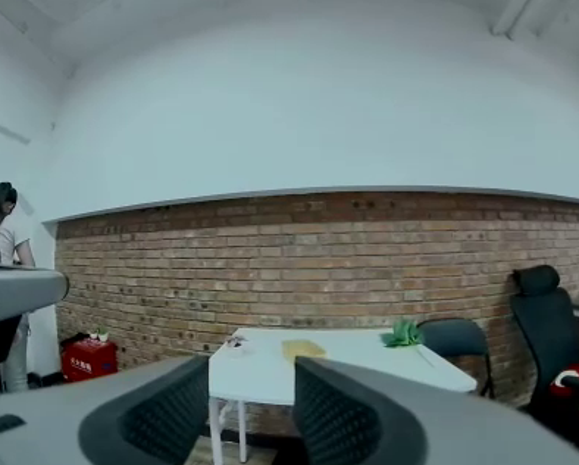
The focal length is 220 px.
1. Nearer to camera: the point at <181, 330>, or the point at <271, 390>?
point at <271, 390>
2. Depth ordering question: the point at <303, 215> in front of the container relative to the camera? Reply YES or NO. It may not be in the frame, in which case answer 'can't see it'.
NO.
